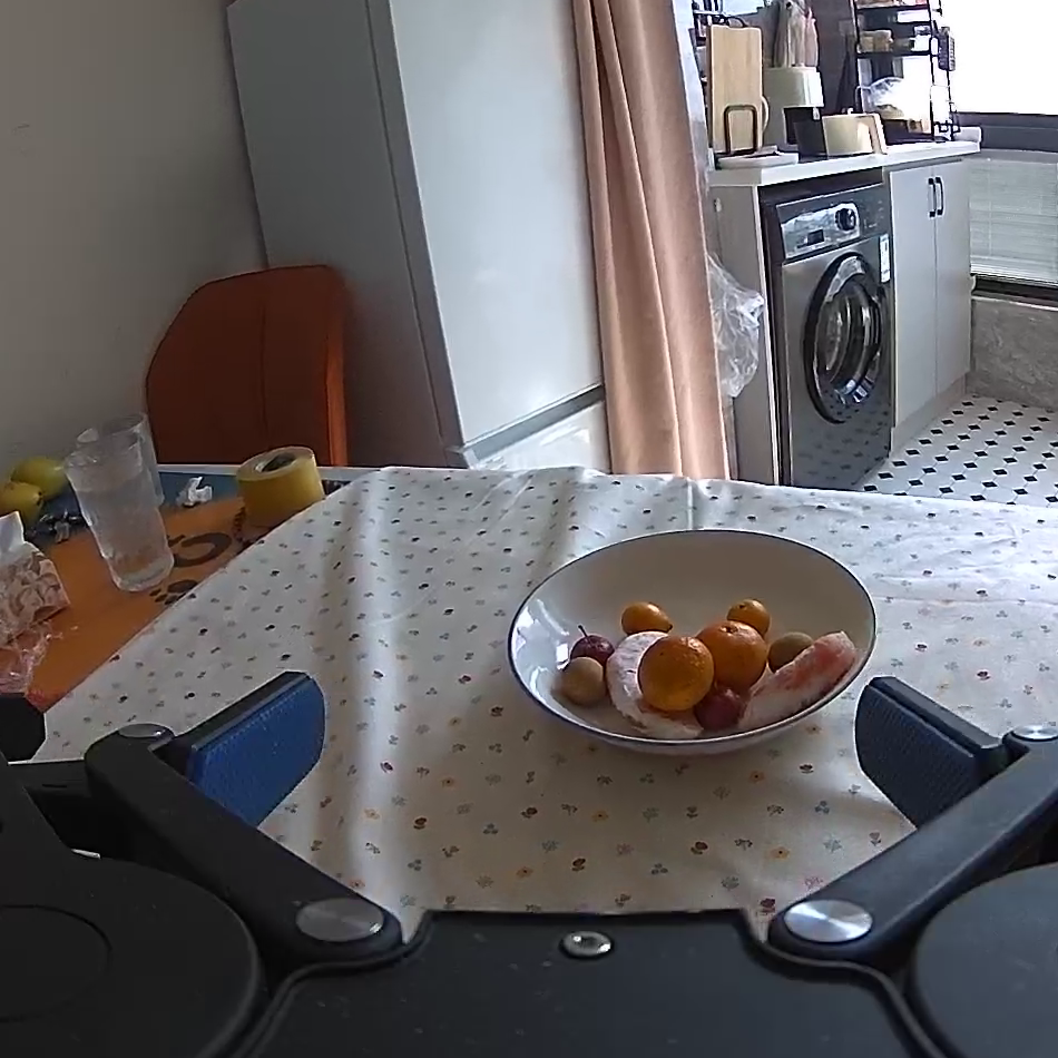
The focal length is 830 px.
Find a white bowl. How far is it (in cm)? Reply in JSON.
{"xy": [694, 572], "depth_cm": 53.3}
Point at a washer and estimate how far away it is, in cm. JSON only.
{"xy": [830, 241], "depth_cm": 191.5}
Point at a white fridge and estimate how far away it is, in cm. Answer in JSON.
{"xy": [403, 65], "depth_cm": 106.2}
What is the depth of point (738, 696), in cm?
41.7
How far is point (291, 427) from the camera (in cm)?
130.4
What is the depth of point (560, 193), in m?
1.328
